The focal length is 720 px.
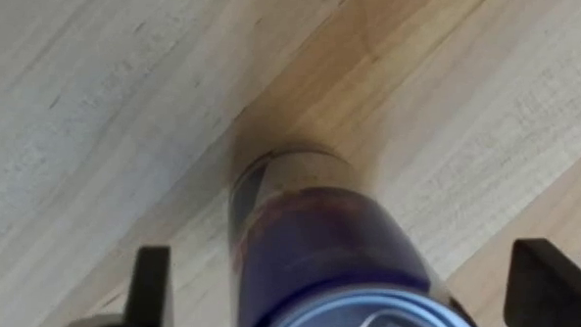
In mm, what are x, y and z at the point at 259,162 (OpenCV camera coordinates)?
(-12, 0, 256)

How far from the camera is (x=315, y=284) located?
0.14 m

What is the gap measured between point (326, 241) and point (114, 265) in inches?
5.30

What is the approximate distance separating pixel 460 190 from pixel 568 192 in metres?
0.04

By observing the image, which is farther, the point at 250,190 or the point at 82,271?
the point at 82,271

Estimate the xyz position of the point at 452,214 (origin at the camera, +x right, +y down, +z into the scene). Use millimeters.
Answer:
(59, 19, 276)

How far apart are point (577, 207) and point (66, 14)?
19.8cm

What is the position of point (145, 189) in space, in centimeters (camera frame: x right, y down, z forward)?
(-5.4, 1.0, 26.1)

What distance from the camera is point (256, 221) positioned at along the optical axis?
19.4 cm

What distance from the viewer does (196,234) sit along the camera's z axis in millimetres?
267

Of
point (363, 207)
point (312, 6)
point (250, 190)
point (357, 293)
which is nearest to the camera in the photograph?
point (357, 293)

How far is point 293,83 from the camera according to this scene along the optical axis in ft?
0.85

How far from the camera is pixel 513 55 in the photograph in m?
0.27

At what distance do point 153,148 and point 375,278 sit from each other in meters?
0.14

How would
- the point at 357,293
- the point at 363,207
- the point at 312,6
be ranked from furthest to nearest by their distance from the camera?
the point at 312,6 > the point at 363,207 > the point at 357,293

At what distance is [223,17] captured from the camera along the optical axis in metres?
0.25

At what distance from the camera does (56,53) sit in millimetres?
248

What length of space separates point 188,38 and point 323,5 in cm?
4.8

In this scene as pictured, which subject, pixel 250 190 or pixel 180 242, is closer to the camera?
pixel 250 190

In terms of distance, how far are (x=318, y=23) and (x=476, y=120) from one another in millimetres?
67

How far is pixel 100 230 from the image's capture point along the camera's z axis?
263 millimetres

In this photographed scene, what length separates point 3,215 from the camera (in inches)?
10.15

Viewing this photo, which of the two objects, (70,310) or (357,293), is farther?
(70,310)
